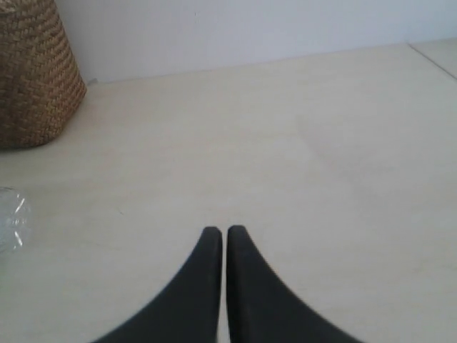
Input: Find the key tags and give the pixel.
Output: This photo doesn't show any key tags.
Input: How far must the end effector travel sideways and vertically to aim directly at the basket at (32, 78)? Roughly is fine.
Output: 9 inches to the left, 0 inches up
